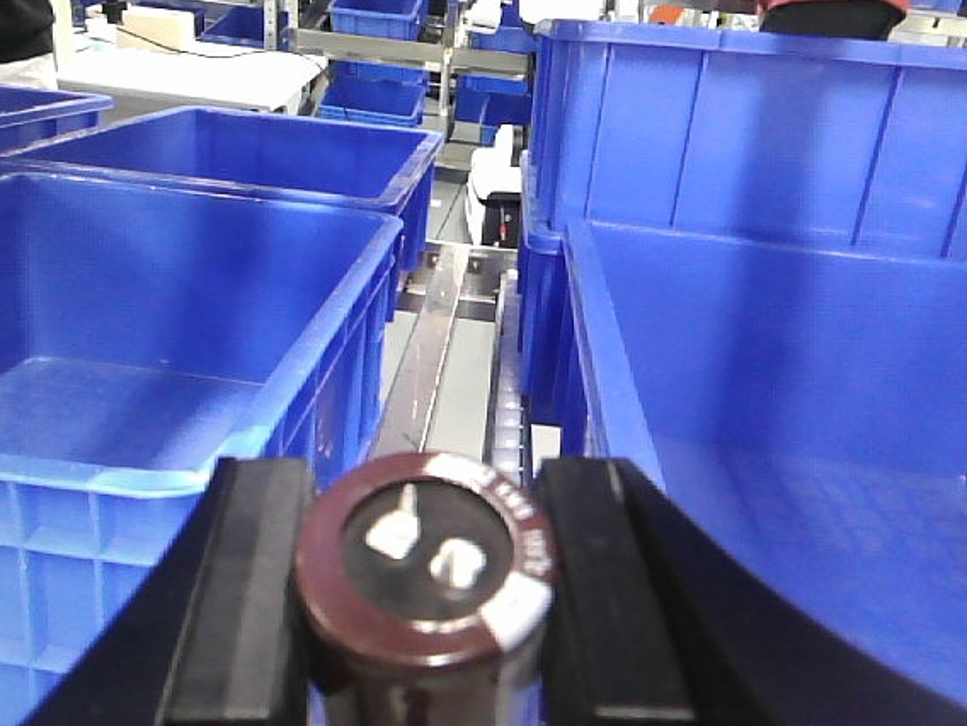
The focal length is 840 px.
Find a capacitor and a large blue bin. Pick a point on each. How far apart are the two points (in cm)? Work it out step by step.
Capacitor: at (424, 563), depth ≈ 8.8 cm
Large blue bin: at (783, 384), depth ≈ 62.5 cm
Difference in the image plane ≈ 27.1 cm
Depth difference = 62.5 − 8.8 = 53.7 cm
Total distance = √(difference in the image plane² + depth difference²) = √(27.1² + 53.7²) = 60.2 cm
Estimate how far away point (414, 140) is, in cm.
103.4
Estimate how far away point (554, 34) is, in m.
0.607
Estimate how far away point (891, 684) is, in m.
0.067
